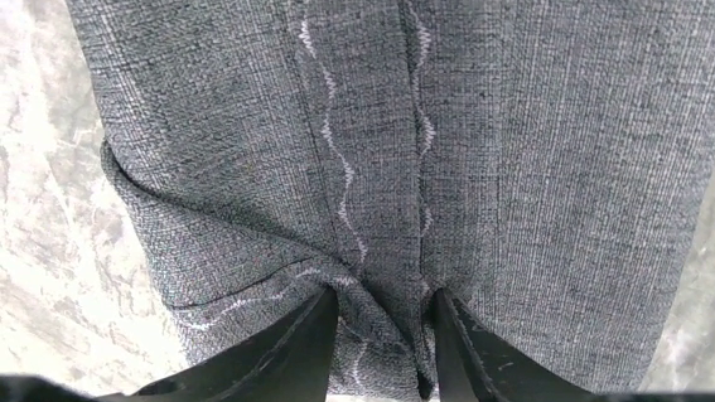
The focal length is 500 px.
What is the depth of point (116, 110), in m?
0.12
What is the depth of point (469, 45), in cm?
11.8
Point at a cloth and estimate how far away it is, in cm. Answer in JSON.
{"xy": [385, 120], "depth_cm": 12.4}
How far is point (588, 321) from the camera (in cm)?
15.2
